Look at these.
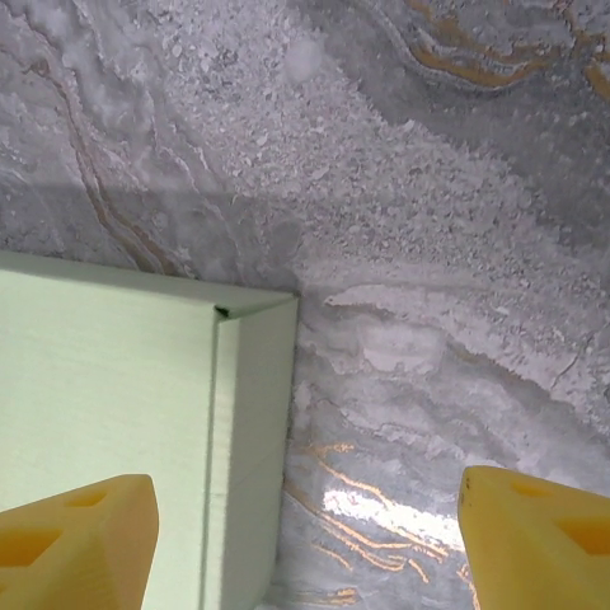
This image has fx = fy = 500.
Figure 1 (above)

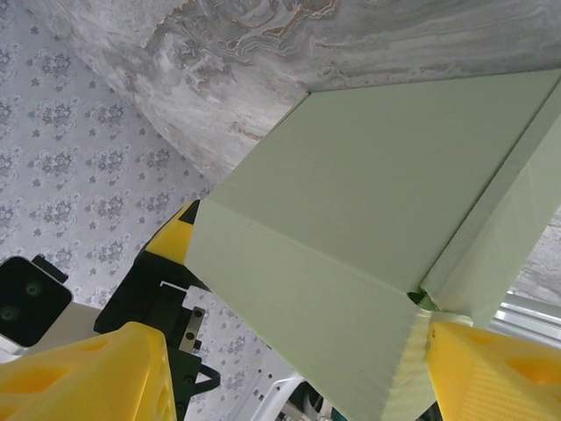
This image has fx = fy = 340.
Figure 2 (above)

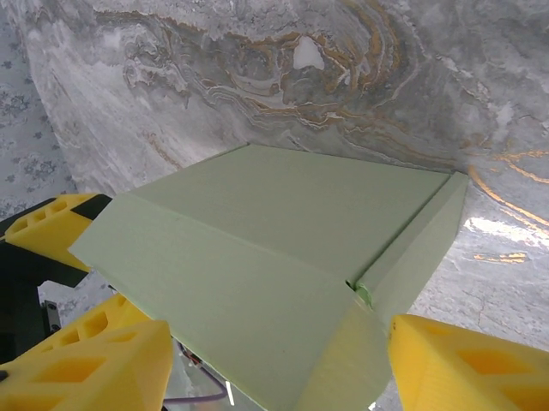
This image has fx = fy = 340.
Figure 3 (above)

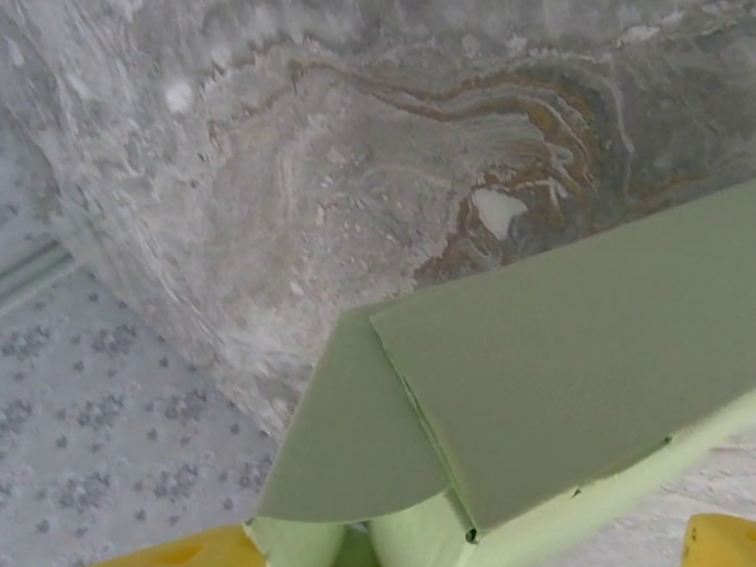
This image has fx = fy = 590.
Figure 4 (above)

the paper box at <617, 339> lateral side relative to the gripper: Right
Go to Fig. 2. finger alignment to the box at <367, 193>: Right by 0.033 m; up by 0.021 m
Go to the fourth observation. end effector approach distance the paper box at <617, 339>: 0.024 m
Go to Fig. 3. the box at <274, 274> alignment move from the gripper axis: Left by 0.001 m; up by 0.003 m
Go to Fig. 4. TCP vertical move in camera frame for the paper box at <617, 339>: Up
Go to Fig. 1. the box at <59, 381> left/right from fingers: Left by 0.076 m
